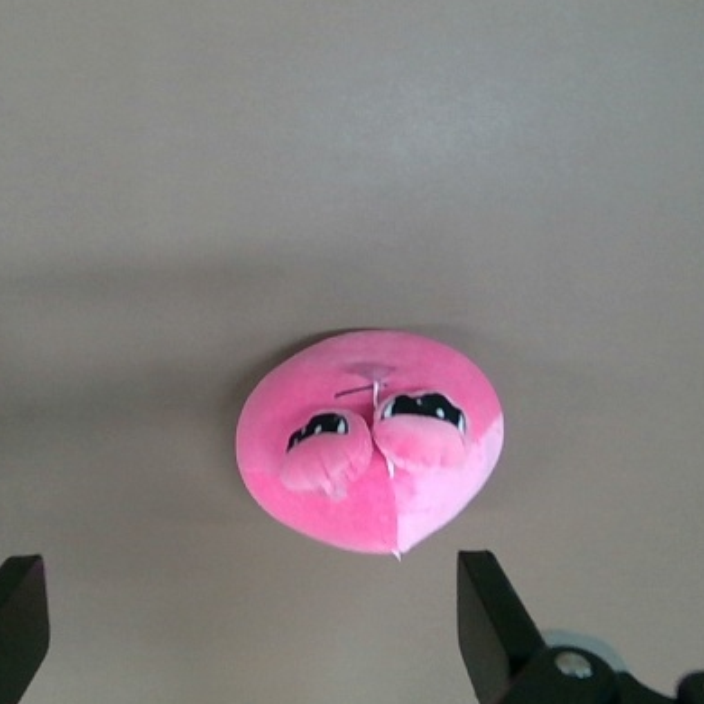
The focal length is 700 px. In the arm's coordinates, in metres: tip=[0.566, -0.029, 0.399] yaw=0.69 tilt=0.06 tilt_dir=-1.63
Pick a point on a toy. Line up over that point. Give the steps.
Toy: pixel (372, 435)
Where the gripper would land: (302, 304)
Offset right in the image ~ 0.045 m
Offset up in the image ~ -0.053 m
Image right, in the arm's axes = (cos(yaw), sin(yaw)) = (cos(0.69), sin(0.69)) = (0.771, 0.637)
Image up, in the arm's axes = (-sin(yaw), cos(yaw)) = (-0.637, 0.771)
Move = offset right * image right + offset up * image up = 0.045 * (0.771, 0.637) + (-0.053) * (-0.637, 0.771) = (0.068, -0.012) m
Goal = tip + move = (0.566, -0.029) + (0.068, -0.012) = (0.634, -0.041) m
Length of the move = sqrt(0.068**2 + (-0.012)**2) = 0.069 m
Already lined up (within 0.02 m)? 0.069 >= 0.02, so no
